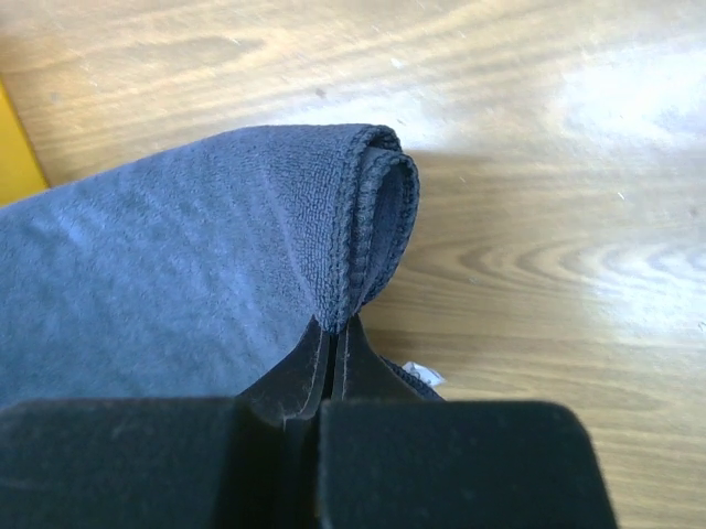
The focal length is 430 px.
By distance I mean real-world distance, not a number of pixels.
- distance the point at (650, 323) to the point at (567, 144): 0.098m.
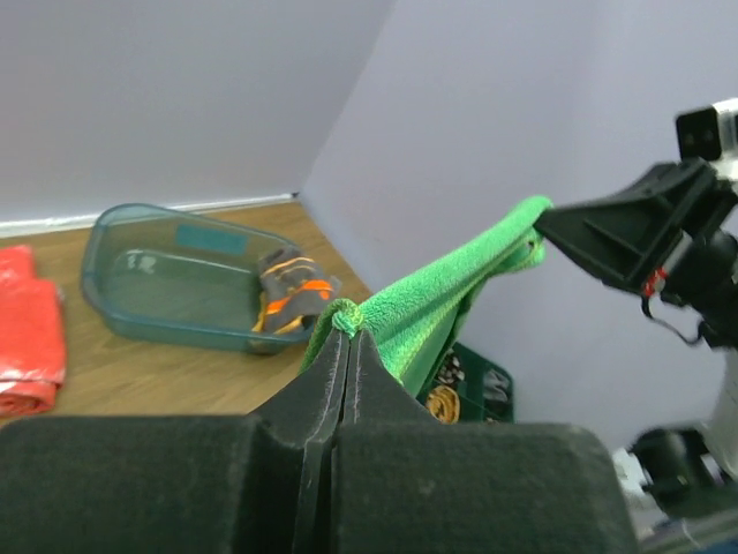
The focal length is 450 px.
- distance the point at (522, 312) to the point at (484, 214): 0.207m.
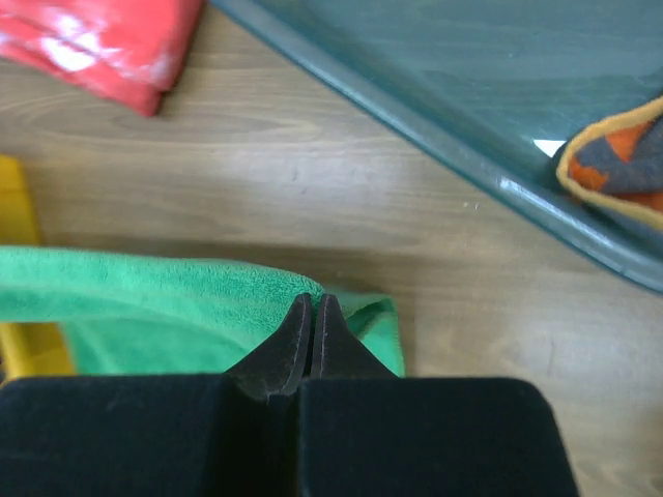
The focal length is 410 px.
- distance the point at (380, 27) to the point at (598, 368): 0.255m.
